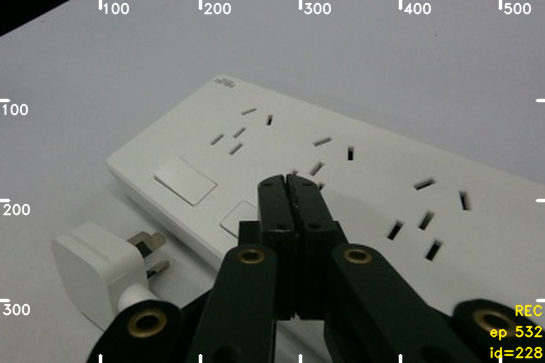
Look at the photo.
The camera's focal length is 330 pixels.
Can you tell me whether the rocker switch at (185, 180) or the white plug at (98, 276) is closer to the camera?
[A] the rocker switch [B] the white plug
[B] the white plug
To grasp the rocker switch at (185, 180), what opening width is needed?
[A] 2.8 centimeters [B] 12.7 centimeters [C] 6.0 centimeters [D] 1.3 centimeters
[D] 1.3 centimeters
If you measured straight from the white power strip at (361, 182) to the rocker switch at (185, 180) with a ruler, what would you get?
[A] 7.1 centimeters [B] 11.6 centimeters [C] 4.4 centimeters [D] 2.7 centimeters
[A] 7.1 centimeters
